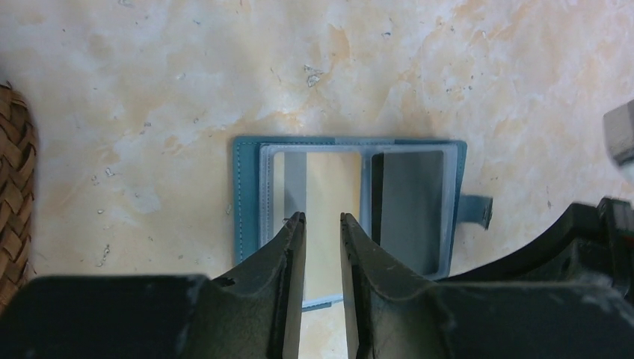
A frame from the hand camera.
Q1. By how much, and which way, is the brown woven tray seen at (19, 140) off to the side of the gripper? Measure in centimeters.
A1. Left by 12 cm.

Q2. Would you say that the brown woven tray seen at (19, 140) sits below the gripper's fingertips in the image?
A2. No.

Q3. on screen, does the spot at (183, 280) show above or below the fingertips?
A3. Below.

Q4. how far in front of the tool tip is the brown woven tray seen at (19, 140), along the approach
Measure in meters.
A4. Roughly 0.01 m.

